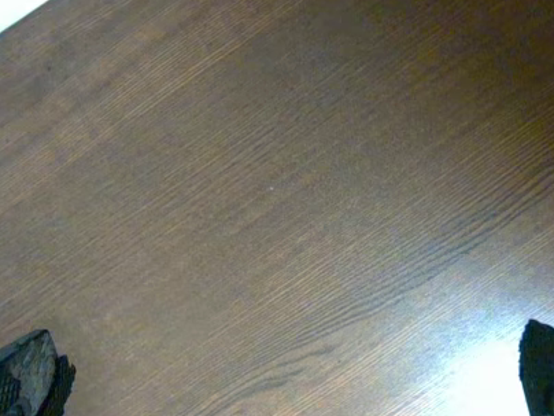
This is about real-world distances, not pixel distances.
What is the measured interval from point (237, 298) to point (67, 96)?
0.25 meters

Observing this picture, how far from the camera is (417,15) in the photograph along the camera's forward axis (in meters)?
0.41

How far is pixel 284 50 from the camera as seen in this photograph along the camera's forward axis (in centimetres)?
41.0

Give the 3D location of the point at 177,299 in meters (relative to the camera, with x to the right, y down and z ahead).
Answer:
(-0.089, 0.082, 0.401)

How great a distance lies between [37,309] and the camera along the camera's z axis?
15.87 inches

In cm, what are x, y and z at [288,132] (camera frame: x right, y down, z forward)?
(1.1, -6.9, 40.6)

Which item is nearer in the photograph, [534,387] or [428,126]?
[534,387]

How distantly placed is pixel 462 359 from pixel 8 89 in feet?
1.59

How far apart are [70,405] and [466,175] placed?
1.346ft

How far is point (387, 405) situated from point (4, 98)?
45.0cm

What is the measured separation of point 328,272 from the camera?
399 mm

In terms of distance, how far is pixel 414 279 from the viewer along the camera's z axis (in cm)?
39.7

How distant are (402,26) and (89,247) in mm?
353

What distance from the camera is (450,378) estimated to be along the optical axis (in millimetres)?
391

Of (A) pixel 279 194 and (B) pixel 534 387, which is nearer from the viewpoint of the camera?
(B) pixel 534 387

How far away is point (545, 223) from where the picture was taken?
39.6 centimetres

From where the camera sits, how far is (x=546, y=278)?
39.3 centimetres

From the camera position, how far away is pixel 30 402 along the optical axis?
0.08 meters

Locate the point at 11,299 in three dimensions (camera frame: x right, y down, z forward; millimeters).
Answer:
(-243, 84, 404)

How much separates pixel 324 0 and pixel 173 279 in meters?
0.29

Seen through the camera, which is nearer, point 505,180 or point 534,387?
point 534,387
